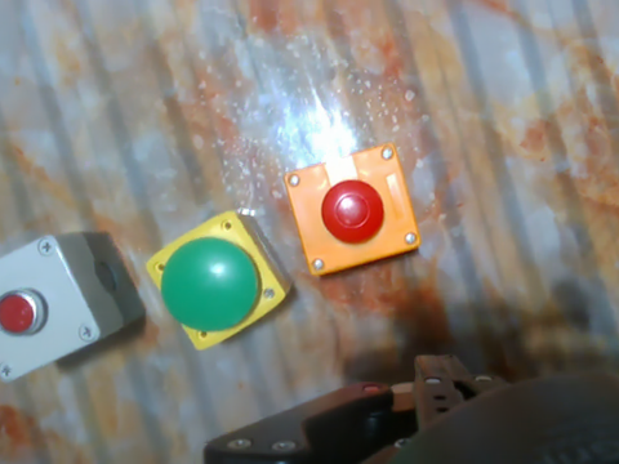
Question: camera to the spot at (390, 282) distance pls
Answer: The spot at (390, 282) sits about 452 mm away.

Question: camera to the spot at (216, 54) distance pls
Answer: The spot at (216, 54) sits about 453 mm away.

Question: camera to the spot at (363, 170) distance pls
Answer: The spot at (363, 170) sits about 386 mm away.

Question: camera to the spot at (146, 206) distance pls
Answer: The spot at (146, 206) sits about 463 mm away.

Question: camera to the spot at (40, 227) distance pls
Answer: The spot at (40, 227) sits about 469 mm away.

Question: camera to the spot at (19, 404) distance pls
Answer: The spot at (19, 404) sits about 476 mm away.

